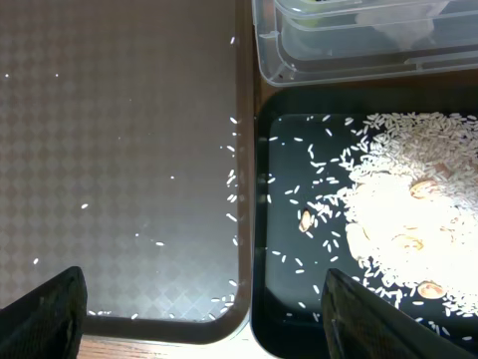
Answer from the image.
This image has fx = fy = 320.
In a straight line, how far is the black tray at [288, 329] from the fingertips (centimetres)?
18.6 cm
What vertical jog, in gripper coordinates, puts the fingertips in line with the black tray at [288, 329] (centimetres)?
down 13.7 cm
